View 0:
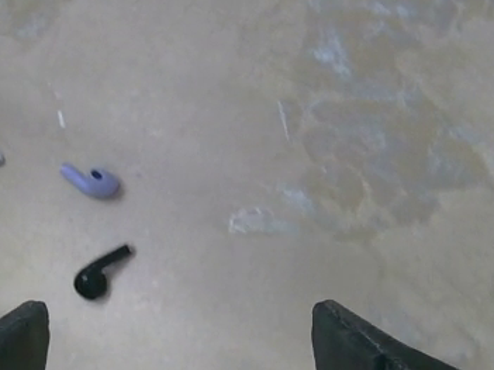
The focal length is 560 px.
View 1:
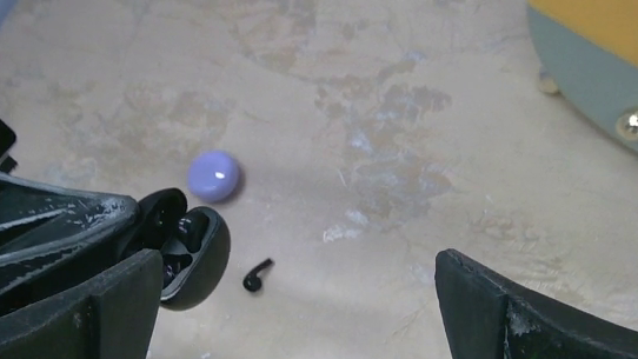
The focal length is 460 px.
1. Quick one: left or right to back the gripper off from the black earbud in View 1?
right
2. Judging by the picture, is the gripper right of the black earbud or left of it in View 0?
right
